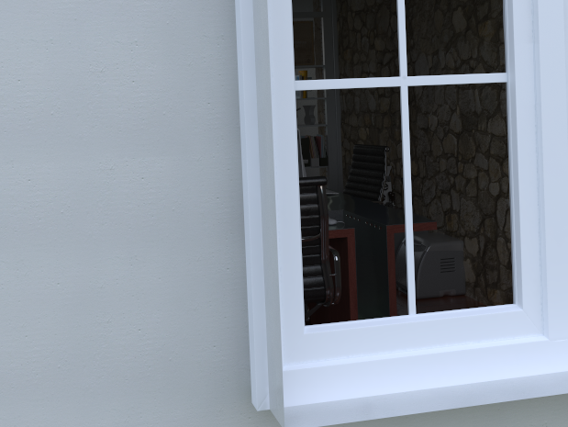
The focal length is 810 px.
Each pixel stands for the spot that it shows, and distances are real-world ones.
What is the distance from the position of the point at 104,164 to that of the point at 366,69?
5.40 meters

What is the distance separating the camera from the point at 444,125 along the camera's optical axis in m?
5.70

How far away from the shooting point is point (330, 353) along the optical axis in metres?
1.92

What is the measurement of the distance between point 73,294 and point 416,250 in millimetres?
4039

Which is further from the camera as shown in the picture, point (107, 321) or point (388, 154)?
point (388, 154)

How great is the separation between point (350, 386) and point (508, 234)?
3.34 metres

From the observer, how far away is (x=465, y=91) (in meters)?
5.36

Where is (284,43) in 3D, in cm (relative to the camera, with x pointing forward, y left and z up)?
(180, 0, 38)

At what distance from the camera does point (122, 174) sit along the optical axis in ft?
6.09

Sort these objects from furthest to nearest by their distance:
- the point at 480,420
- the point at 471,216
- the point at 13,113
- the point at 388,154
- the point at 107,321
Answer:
the point at 388,154
the point at 471,216
the point at 480,420
the point at 107,321
the point at 13,113

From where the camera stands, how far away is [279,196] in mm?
1837

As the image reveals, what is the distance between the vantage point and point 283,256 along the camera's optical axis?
186 centimetres

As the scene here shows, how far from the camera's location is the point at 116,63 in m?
1.82

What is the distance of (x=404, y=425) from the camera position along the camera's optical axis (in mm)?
2123

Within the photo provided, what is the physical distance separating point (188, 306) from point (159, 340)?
10 centimetres

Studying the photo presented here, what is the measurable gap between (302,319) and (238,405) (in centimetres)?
29

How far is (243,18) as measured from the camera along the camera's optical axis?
175 cm

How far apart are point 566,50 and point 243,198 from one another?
2.86 ft

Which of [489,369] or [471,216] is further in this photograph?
[471,216]

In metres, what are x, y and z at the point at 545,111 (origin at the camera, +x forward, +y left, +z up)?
(1.97, -0.63, 0.25)

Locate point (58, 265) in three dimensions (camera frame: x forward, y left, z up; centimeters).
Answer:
(184, 51, -12)

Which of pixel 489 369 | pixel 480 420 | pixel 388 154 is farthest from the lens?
pixel 388 154

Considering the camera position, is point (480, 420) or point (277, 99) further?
point (480, 420)
